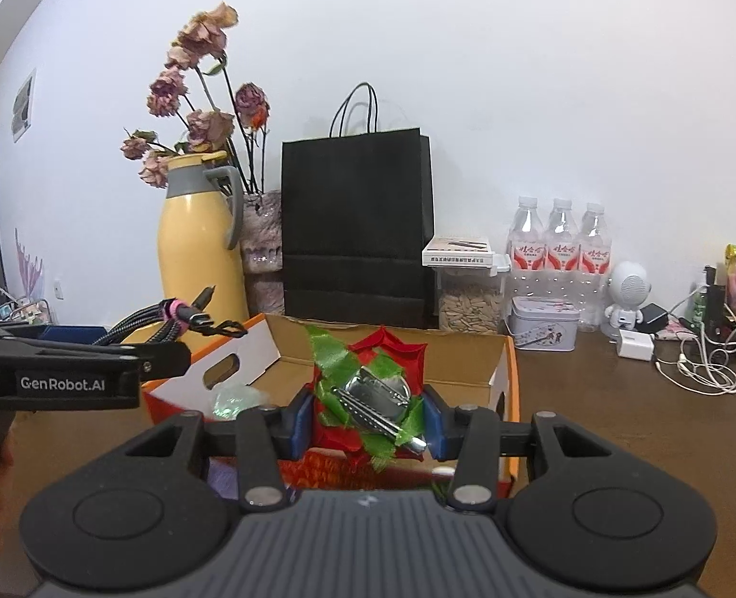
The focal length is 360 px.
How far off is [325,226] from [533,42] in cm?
51.8

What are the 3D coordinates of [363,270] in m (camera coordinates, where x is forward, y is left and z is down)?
(0.580, 0.007, -0.046)

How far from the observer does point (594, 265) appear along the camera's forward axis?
51.0 cm

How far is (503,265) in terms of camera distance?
19.67 inches

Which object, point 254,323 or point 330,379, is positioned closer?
point 330,379

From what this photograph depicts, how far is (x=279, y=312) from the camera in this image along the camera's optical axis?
2.215 feet

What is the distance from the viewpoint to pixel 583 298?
53.9cm

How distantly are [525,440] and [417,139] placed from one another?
1.586ft

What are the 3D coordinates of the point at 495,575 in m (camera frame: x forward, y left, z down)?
(0.036, -0.018, 0.038)

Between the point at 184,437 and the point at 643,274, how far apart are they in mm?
658

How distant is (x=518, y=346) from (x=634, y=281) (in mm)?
246

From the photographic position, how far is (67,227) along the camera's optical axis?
1.030 metres

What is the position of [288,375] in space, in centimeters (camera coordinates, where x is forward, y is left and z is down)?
(45.9, 10.6, 10.2)

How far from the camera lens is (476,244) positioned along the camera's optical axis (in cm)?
53.3

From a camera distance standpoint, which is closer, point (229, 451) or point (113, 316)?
point (229, 451)

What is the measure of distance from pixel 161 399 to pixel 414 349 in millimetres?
256

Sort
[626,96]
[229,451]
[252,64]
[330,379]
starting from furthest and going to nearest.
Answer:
[252,64]
[626,96]
[330,379]
[229,451]

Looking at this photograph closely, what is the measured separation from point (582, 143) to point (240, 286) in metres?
0.642

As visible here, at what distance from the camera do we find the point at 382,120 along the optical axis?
1.982 feet

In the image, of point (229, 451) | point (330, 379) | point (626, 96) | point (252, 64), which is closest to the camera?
point (229, 451)

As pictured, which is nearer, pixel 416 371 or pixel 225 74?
pixel 416 371

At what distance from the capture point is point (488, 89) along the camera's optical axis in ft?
1.731

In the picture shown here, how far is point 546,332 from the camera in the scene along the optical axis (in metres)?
0.489
